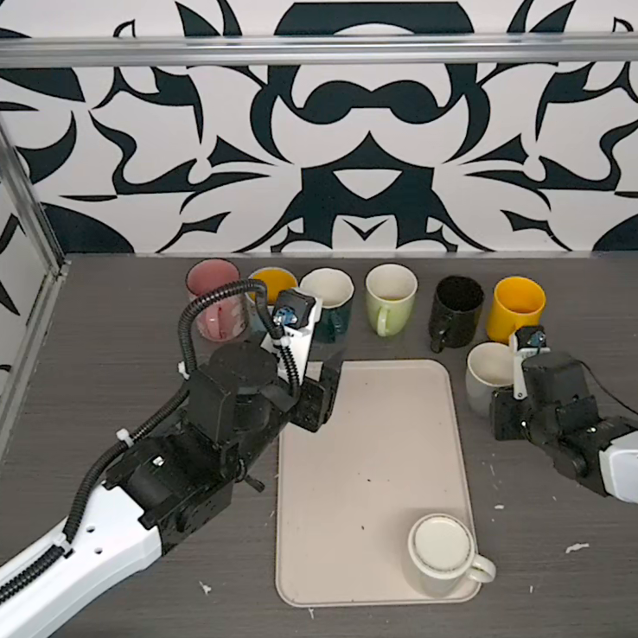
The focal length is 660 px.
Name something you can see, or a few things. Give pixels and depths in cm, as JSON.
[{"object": "black mug", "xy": [456, 307], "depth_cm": 104.1}, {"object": "white mug", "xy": [443, 555], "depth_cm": 80.0}, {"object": "beige serving tray", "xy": [350, 495], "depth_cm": 93.2}]
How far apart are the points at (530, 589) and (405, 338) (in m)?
0.435
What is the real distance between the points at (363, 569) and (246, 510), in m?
0.182
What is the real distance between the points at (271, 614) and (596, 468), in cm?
44.8
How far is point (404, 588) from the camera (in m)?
0.851
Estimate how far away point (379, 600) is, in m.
0.842
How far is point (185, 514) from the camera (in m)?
0.516
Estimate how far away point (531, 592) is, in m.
0.850
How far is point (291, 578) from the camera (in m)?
0.854
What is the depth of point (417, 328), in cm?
112.3
